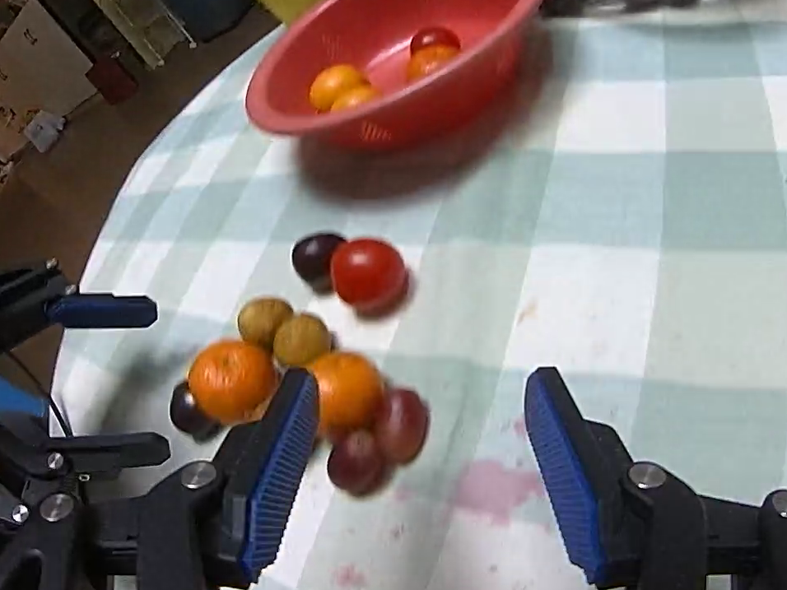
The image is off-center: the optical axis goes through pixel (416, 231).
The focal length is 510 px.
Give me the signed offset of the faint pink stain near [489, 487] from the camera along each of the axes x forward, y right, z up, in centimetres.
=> 15.7, 2.3, -8.0
